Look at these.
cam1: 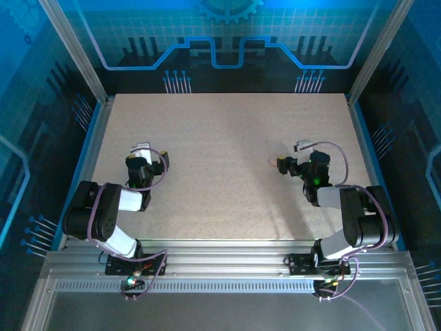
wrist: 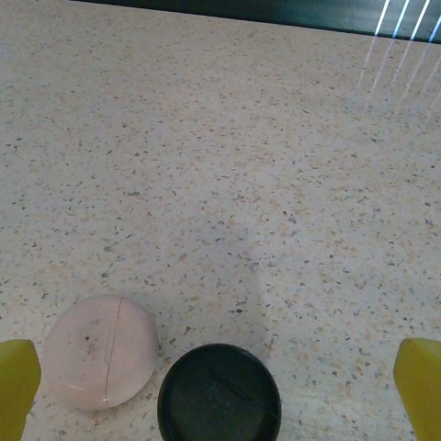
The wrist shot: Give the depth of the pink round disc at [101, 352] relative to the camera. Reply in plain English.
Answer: The pink round disc at [101, 352] has a depth from the camera of 5.9 inches.
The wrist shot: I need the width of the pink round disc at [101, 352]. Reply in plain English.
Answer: From the image, the width of the pink round disc at [101, 352] is estimated at 1.9 inches.
